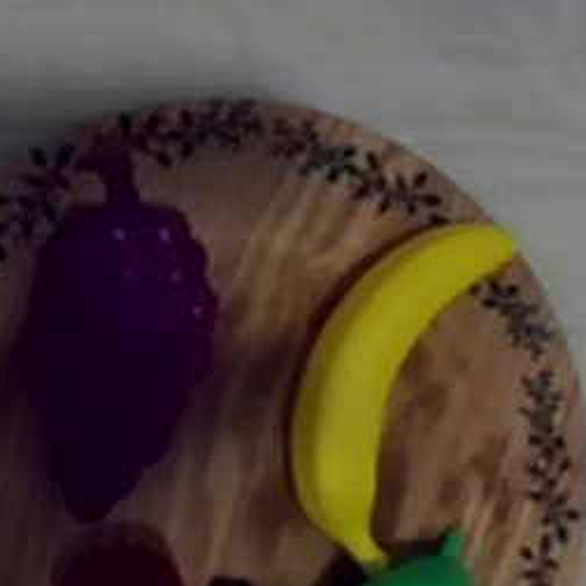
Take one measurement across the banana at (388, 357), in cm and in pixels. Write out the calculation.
True span ≈ 13.2 cm
Endpoints: (318, 527), (443, 226)
Span in the image = √((443 - 318)² + (527 - 226)²) = 326 px
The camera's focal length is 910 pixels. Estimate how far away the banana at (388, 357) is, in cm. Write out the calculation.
Depth = focal length · true span / span in the image = 910 · 13.2 / 326 = 36.8 cm
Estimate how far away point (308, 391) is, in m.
0.353
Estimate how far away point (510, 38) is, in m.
0.409
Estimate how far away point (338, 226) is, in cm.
37.7
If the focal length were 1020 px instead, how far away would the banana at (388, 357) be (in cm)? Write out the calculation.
Depth = focal length · true span / span in the image = 1020 · 13.2 / 326 = 41.3 cm
